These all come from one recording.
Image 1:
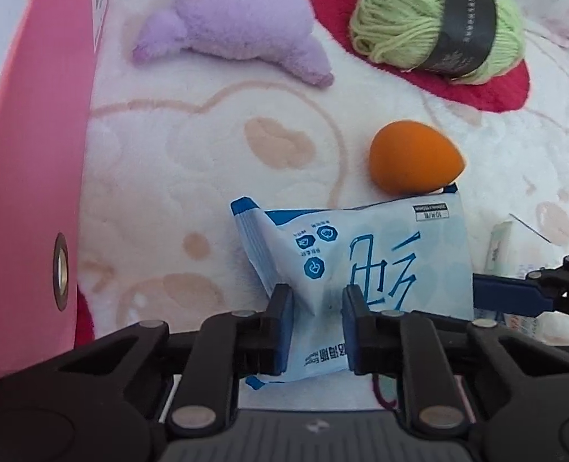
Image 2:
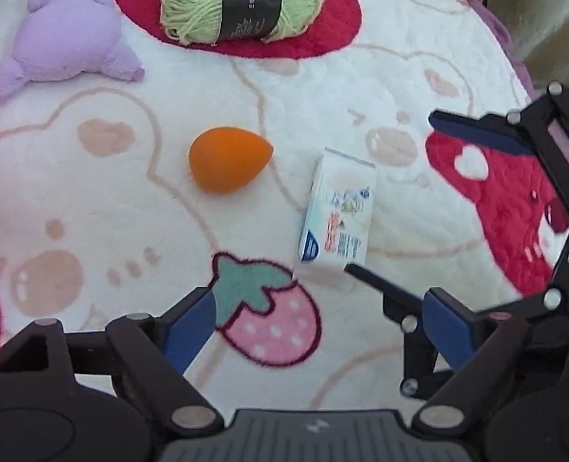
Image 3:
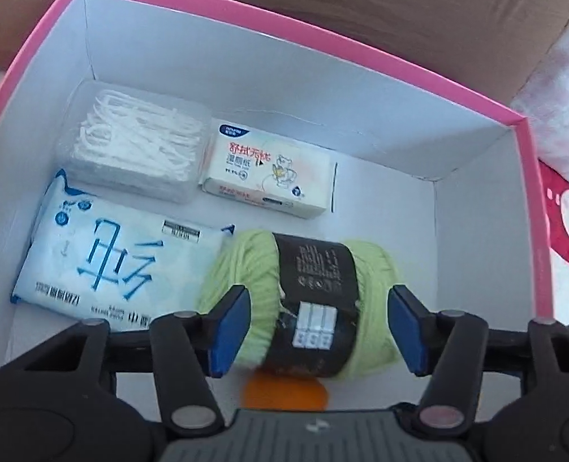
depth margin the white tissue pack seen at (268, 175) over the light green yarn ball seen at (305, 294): 2.9 inches
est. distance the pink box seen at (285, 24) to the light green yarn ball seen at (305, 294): 5.4 inches
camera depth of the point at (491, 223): 10.0 inches
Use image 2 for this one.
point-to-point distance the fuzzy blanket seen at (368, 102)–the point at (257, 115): 3.8 inches
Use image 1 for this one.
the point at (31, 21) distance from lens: 2.9 inches
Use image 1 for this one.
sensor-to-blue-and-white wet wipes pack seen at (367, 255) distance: 6.6 inches
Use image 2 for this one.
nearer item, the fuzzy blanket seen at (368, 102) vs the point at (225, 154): the point at (225, 154)
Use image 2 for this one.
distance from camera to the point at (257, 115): 11.3 inches
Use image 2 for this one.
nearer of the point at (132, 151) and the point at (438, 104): the point at (132, 151)
